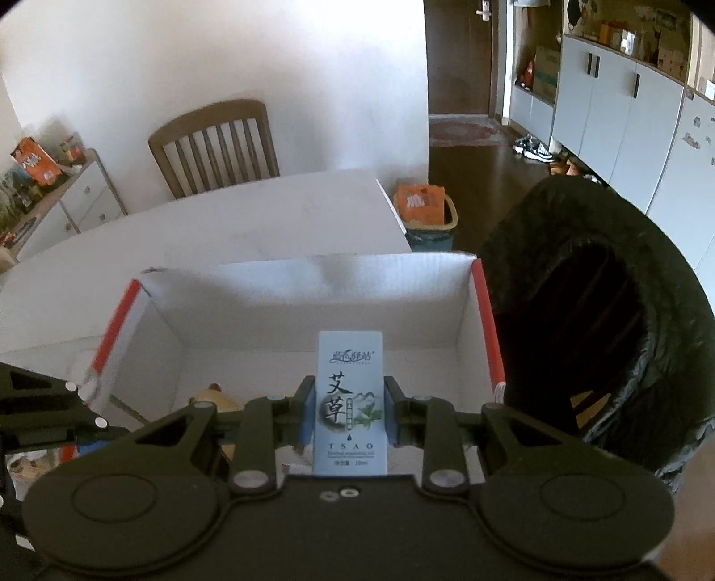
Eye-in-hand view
How far away from the viewer does the stiff pale-blue carton at (350, 402) sit (centimetres)?
Roughly 13 centimeters from the viewpoint.
How far from the camera would you say the surface at (523, 162) is (centimetres)?
Around 197 centimeters.
What's the depth to the surface at (195, 197) (centimetres)?
It's about 54 centimeters away.
The surface at (331, 162) — depth (centimetres)?
118 centimeters or so.
Estimate how far from the lens the surface at (363, 348) is. Use centimetres.
Somewhere near 14 centimeters.
What's the distance from my viewpoint to the surface at (315, 21) (centimetres)?
Maybe 76 centimeters.
